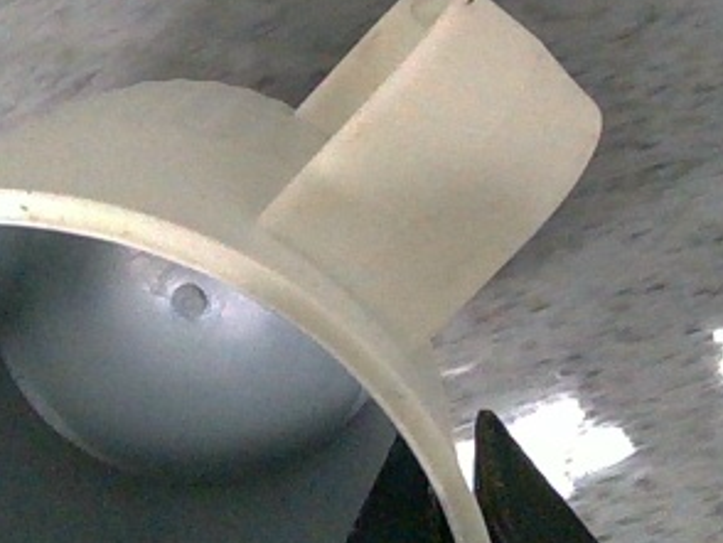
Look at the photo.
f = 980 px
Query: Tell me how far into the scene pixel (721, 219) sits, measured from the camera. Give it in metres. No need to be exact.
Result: 0.19m
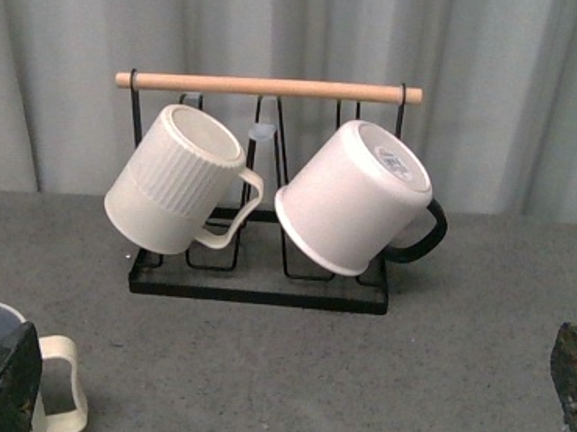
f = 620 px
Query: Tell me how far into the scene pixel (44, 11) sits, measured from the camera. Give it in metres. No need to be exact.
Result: 0.59m
